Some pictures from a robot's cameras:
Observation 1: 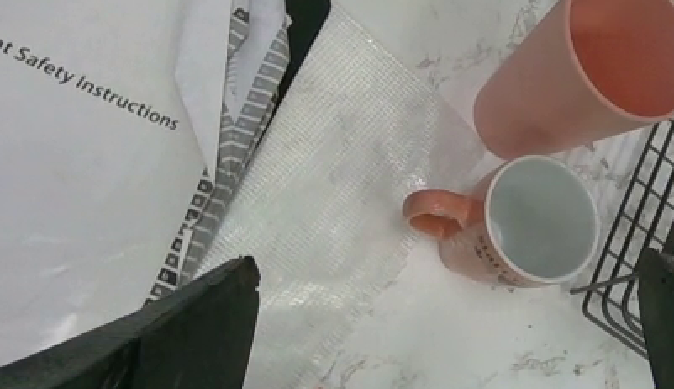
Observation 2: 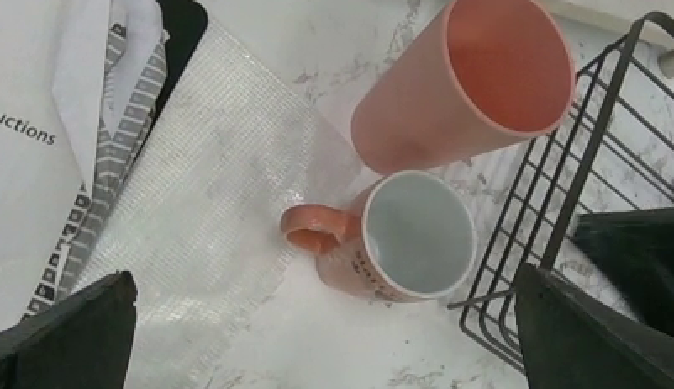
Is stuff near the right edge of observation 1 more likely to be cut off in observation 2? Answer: no
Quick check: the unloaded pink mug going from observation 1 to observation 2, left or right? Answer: left
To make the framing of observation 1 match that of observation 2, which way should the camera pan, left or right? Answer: right
